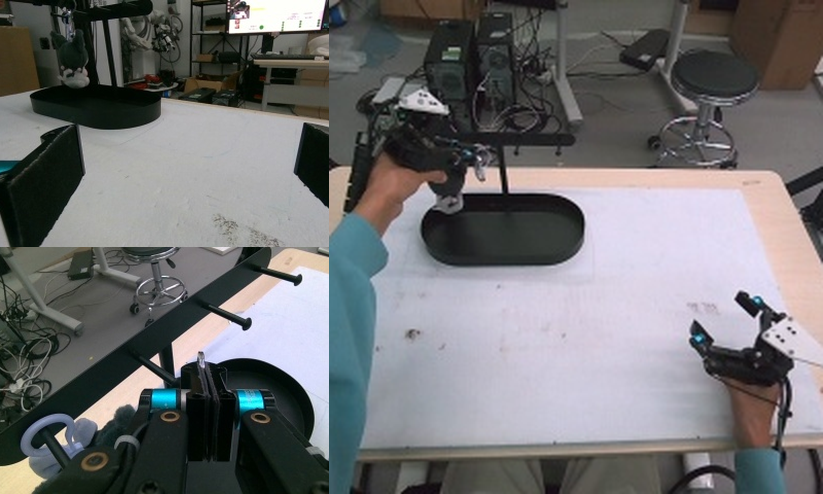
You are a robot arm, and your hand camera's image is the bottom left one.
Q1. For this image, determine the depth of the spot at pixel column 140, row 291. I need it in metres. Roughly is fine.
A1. 1.61

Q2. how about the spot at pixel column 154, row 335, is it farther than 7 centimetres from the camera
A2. Yep

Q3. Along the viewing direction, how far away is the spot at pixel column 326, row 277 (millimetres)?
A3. 468

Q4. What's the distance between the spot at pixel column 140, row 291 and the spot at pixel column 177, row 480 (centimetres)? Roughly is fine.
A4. 167

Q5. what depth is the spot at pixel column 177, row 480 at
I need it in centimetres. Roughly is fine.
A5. 5

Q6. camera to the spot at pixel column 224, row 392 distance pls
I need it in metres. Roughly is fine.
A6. 0.08

